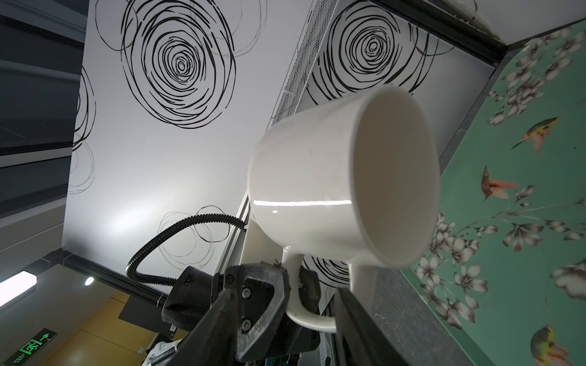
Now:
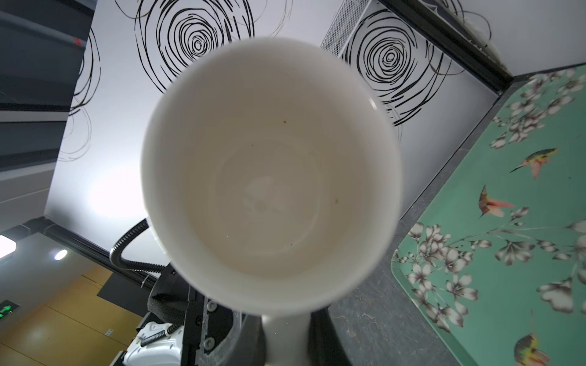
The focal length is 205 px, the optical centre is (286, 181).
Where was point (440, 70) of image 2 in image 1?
[427, 51]
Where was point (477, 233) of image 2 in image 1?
[482, 219]
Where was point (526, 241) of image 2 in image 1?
[533, 222]
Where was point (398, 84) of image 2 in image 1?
[385, 72]
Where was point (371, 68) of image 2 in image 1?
[354, 60]
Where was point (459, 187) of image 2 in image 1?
[460, 170]
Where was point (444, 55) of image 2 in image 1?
[430, 35]
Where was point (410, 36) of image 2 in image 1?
[391, 22]
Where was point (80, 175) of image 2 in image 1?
[89, 205]
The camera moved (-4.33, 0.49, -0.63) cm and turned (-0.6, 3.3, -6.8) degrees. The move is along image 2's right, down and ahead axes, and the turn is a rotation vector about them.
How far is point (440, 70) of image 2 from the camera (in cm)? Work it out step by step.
Match in image 1: (427, 51)
Lens distortion: small, but non-square pixels can throw off triangulation
Depth by eye ~ 50.3 cm
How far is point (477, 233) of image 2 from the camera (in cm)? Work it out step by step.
Match in image 1: (482, 219)
Lens distortion: small
With the camera's turn undone = (482, 219) rotated by (0.6, -3.3, 6.8) degrees = (455, 236)
Parallax in x = 455 - 477 = -22 px
Pixels from centre = 455 - 286 = 169 px
Depth = (focal length * move right - pixels from centre * move ahead) / parallax = (205 * (-4.33) - 169 * (-0.63)) / (-22) = (-887.65 - (-106.47)) / (-22) = -781.18 / (-22) = 35.5 cm
